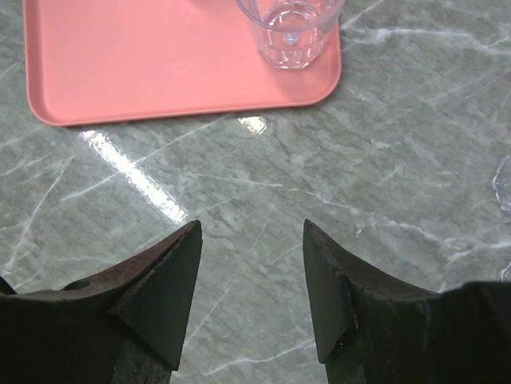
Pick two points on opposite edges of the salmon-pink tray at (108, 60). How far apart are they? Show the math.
Actual size ≈ 31.0 cm
Edge pixels: (26, 62), (340, 62)
Size in the image = 340 - 26 = 314 px
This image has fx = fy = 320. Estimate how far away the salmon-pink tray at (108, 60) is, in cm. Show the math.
Distance = focal length * actual size / size in the image = 320 * 31.0 / 314 = 31.6 cm
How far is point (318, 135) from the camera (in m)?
0.297
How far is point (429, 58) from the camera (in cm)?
28.9
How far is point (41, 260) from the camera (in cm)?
32.0
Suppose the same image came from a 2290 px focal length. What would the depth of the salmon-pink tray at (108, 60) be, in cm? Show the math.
Distance = focal length * actual size / size in the image = 2290 * 31.0 / 314 = 226.1 cm
